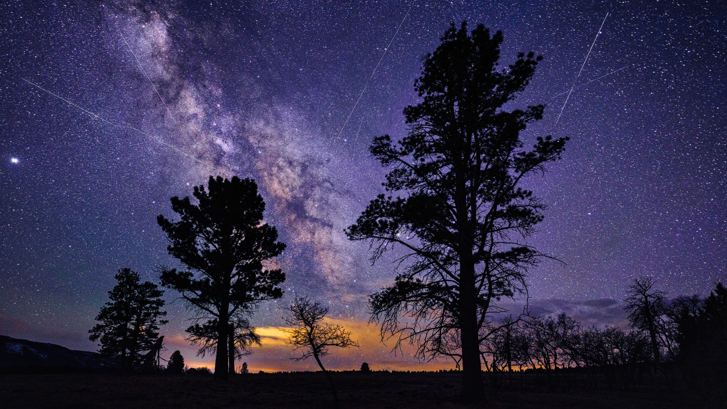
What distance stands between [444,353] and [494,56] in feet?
45.1

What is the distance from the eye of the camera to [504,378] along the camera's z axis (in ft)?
145

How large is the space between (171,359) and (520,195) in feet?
170

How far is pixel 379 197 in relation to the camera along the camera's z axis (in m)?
15.5

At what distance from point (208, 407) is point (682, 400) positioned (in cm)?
3249

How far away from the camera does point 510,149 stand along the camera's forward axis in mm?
15141

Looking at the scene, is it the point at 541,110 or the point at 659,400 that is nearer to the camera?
the point at 541,110

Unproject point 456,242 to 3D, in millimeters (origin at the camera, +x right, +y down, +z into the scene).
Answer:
(4338, 1758, 15055)

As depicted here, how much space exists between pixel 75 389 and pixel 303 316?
1138 cm

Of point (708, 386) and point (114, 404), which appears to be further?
point (708, 386)

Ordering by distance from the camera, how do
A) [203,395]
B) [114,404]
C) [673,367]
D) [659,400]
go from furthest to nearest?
[673,367], [659,400], [203,395], [114,404]

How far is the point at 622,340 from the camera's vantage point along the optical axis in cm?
3778

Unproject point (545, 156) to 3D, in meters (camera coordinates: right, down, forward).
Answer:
(8.05, -2.10, 14.27)

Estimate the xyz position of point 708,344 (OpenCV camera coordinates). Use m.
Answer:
(19.54, 7.92, 18.27)

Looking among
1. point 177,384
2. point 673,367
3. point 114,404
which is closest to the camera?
point 114,404

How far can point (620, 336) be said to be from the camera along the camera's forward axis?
39.8m

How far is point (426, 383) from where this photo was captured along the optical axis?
30656mm

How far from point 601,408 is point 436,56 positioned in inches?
830

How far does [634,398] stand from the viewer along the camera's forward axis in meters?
25.3

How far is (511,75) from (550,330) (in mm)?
28841

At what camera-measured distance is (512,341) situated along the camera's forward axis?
25.8m

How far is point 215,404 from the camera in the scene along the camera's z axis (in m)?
14.9
